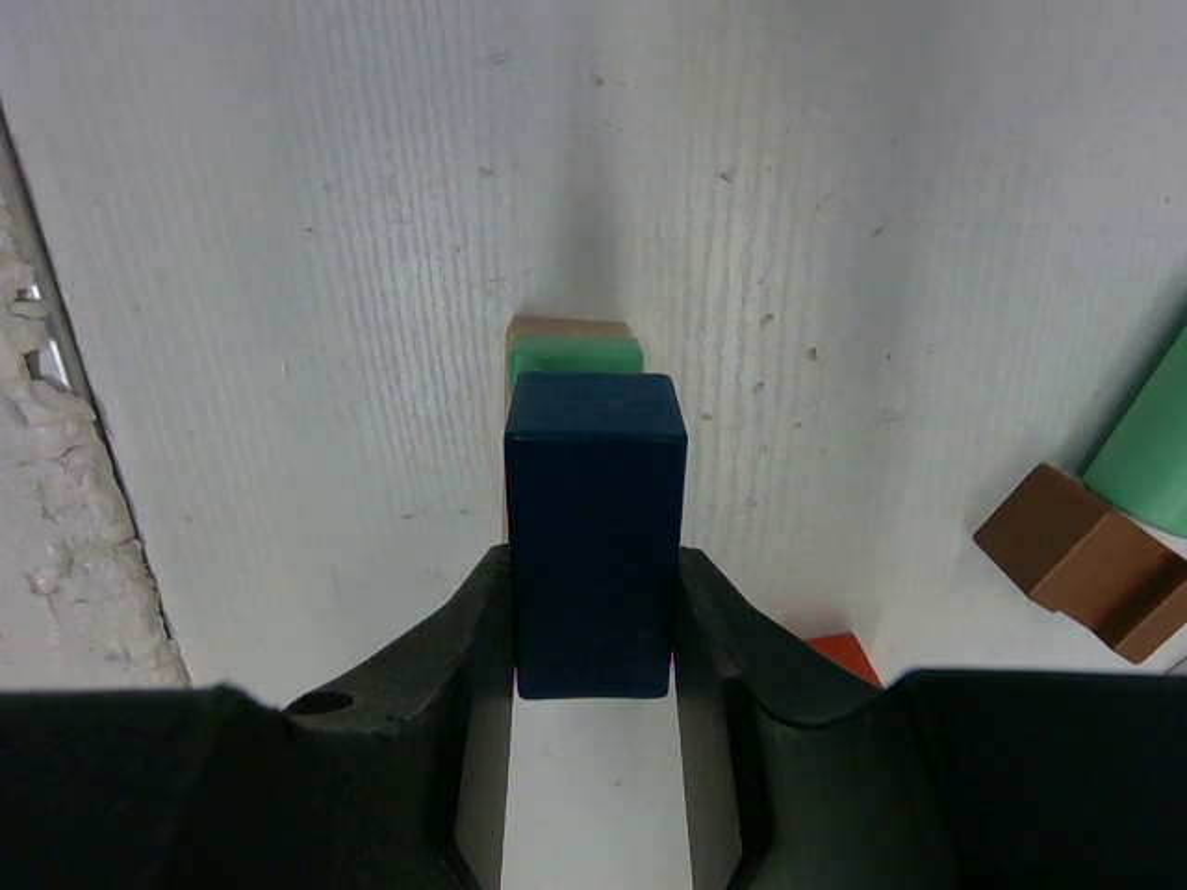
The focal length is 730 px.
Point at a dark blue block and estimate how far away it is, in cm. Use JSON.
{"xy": [596, 444], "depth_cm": 12.3}
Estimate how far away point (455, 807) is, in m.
0.08
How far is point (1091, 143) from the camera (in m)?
0.17
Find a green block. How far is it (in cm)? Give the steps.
Position in the image: (533, 353)
Edge pixels: (507, 365), (641, 346)
Size in pixels = √((641 − 507)² + (365 − 346)²) = 135 px
Physical size ≈ 3.1 cm
Depth = focal length × physical size / size in pixels = 730 × 3.1 / 135 = 16.8 cm
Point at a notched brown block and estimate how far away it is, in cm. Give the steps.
Position in the image: (1078, 555)
Edge pixels: (1054, 611), (1125, 518)
Size in pixels = √((1125 − 1054)² + (611 − 518)²) = 117 px
Physical size ≈ 2.9 cm
Depth = focal length × physical size / size in pixels = 730 × 2.9 / 117 = 18.1 cm
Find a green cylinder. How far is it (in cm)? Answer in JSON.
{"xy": [1139, 468], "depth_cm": 18.2}
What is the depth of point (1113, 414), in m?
0.20
